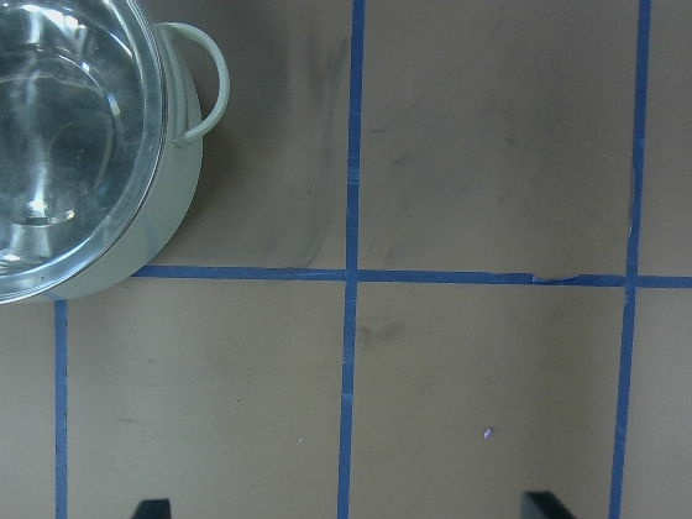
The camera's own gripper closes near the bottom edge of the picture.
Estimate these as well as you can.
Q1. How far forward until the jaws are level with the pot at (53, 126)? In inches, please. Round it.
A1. 10

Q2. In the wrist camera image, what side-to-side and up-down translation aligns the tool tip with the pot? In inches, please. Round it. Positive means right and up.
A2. (-7, 6)

